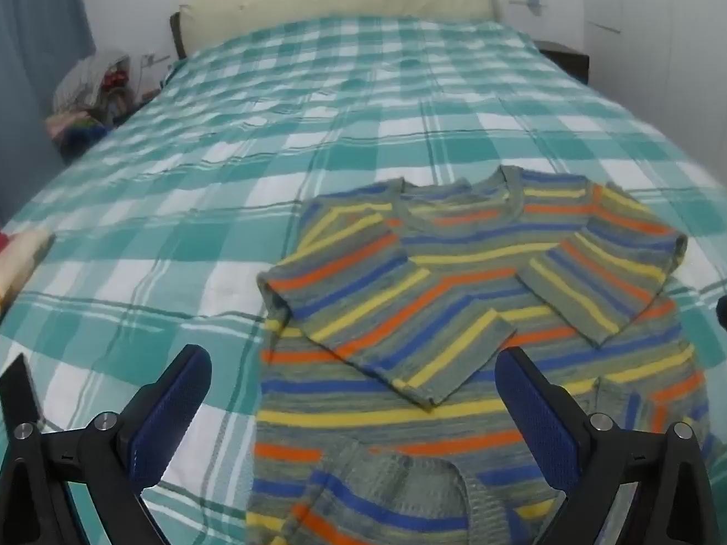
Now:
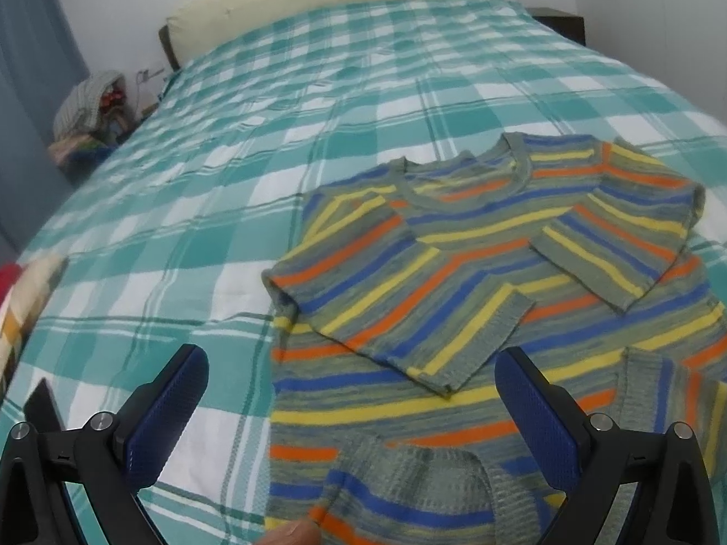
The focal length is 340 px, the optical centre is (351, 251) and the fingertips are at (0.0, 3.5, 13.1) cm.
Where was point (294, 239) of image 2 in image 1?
[289, 245]
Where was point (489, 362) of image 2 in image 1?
[470, 380]
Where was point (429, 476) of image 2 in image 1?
[409, 481]
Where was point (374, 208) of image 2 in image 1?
[371, 224]
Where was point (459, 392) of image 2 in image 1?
[440, 406]
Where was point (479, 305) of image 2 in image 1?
[463, 327]
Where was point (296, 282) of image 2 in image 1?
[290, 287]
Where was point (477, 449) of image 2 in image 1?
[455, 459]
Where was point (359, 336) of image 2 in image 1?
[348, 346]
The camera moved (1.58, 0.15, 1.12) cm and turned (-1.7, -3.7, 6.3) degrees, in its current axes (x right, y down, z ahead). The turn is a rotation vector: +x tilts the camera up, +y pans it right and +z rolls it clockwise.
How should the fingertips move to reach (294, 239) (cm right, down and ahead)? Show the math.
Same point in image 1: (289, 245)
Lens distortion: too large to triangulate
Depth by eye ~ 35.5 cm
Right of the camera = (x - centre x) * depth / focal length = (294 - 351) * 35.5 / 340 = -6.0 cm
Down from the camera = (y - centre y) * depth / focal length = (239 - 251) * 35.5 / 340 = -1.3 cm
From the fingertips = (right, down, depth) - fingertips = (-6.0, -1.3, 35.5) - (0.0, 3.5, 13.1) = (-6.0, -4.8, 22.4) cm
Between the fingers? no
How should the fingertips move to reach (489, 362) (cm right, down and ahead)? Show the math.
Same point in image 1: (470, 380)
Lens distortion: large, but it has little effect on this depth
Corrected for the turn = (470, 380) rotated by (1.7, 3.7, -6.3) degrees = (507, 357)
Shift in x = 507 - 489 = 18 px
Pixels from centre = 507 - 351 = 156 px
Depth = (focal length * move right - pixels from centre * move ahead) / shift = (340 * 1.58 - 156 * 1.12) / 18 = (537.2 - 174.72) / 18 = 362.48 / 18 = 20.1 cm
Right of the camera ~ 9.0 cm
Down from the camera ~ 7.3 cm
From the fingertips = (right, down, depth) - fingertips = (9.0, 7.3, 20.1) - (0.0, 3.5, 13.1) = (9.0, 3.8, 7.0) cm
Between the fingers? no
